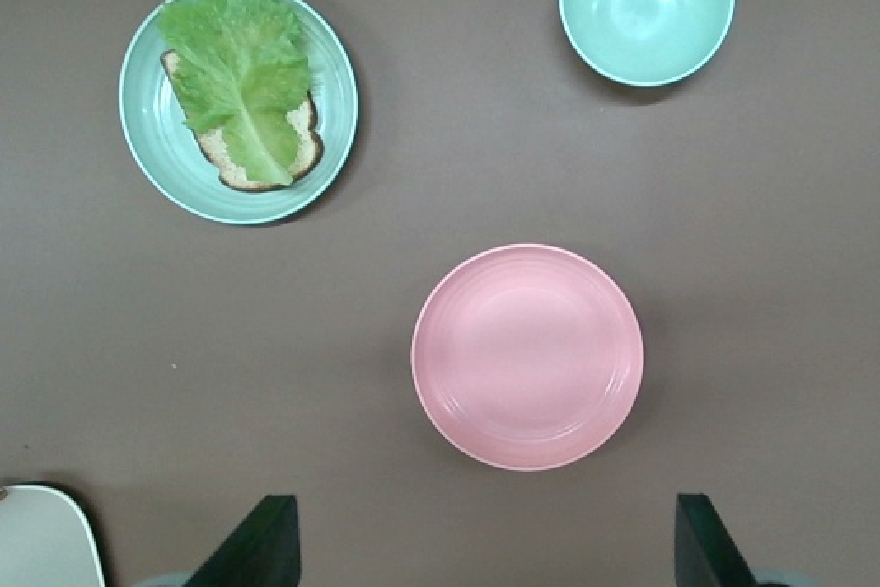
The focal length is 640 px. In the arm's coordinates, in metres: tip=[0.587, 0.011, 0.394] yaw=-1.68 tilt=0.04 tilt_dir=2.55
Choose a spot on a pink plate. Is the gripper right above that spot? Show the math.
Pink plate: at (528, 356)
Going straight down, the gripper lands at: (527, 281)
Gap right in the picture ≈ -0.001 m
Gap up in the picture ≈ -0.067 m
Picture right, in the arm's axes = (cos(yaw), sin(yaw)) = (cos(-1.68), sin(-1.68)) = (-0.109, -0.994)
Picture up, in the arm's axes = (-sin(yaw), cos(yaw)) = (0.994, -0.109)
Move = gap right × picture right + gap up × picture up = -0.001 × (-0.109, -0.994) + (-0.067) × (0.994, -0.109) = (-0.066, 0.008) m
New position = tip + move = (0.587, 0.011) + (-0.066, 0.008) = (0.521, 0.019) m
Distance to move = √((-0.066)² + 0.008²) = 0.066 m
Lined up (within 0.02 m)? 0.066 ≥ 0.02, so no
